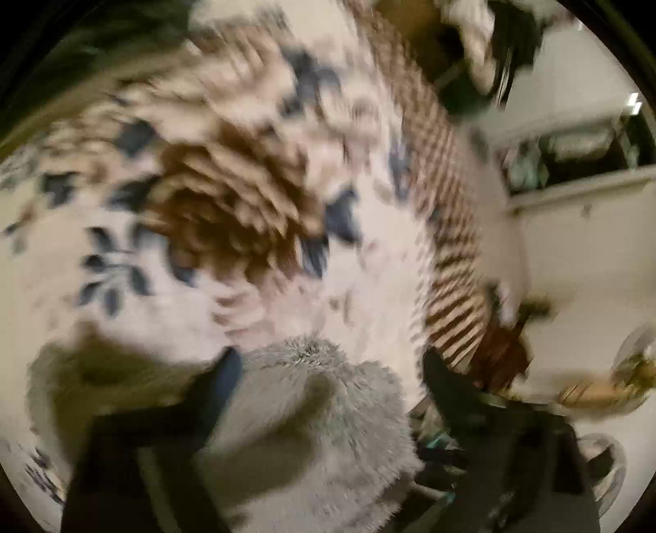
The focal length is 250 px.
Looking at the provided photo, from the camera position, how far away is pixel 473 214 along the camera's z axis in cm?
43.8

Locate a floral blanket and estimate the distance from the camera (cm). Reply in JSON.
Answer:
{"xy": [230, 213], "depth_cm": 20.2}

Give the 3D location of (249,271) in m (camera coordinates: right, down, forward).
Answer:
(-0.068, -0.007, 0.209)

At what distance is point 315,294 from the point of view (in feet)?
0.79

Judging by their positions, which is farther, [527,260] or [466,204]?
[527,260]

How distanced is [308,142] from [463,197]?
33.5 centimetres

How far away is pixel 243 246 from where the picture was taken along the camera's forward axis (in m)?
0.21

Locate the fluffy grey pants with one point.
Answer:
(328, 414)

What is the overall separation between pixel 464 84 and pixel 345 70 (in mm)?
1730

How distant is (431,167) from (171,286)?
0.41 m

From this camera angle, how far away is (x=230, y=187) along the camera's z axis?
202 millimetres

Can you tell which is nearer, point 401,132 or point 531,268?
point 401,132

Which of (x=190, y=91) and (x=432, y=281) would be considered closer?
(x=190, y=91)

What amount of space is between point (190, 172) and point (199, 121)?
6.0cm

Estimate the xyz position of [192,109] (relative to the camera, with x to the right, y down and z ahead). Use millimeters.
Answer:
(-137, -170, 181)

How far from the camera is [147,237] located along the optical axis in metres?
0.16

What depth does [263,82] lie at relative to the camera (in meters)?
0.22

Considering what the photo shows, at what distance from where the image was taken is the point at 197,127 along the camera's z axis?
0.607 feet

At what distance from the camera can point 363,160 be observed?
0.938 ft
